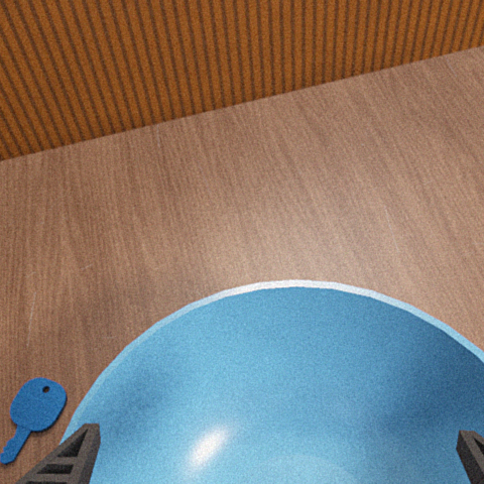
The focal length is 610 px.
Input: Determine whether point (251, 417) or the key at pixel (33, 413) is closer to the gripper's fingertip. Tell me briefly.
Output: The fingertips lie closer to one of point (251, 417) and the key at pixel (33, 413): point (251, 417).
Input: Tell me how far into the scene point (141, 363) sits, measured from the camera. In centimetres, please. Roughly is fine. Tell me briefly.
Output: The distance from the camera to point (141, 363) is 25cm.
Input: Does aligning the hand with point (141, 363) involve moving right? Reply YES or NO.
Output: NO
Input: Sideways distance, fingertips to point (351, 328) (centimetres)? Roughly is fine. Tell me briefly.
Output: Measured left/right from the fingertips, point (351, 328) sits 4cm right.
